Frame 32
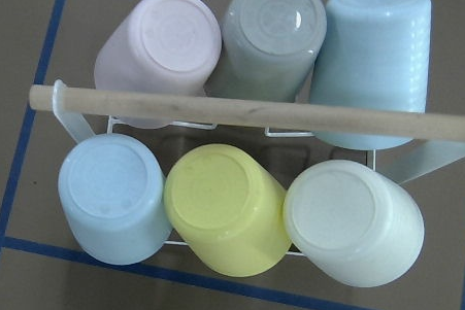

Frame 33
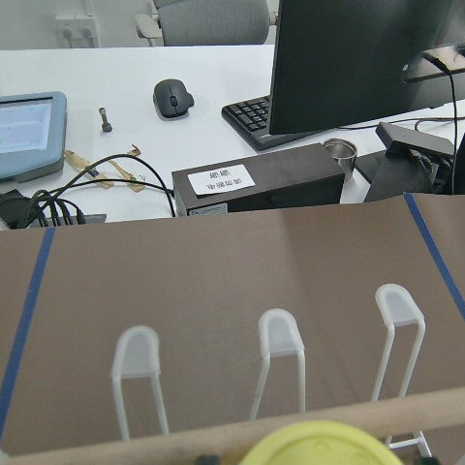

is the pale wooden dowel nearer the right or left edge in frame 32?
left
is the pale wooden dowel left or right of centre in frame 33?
right
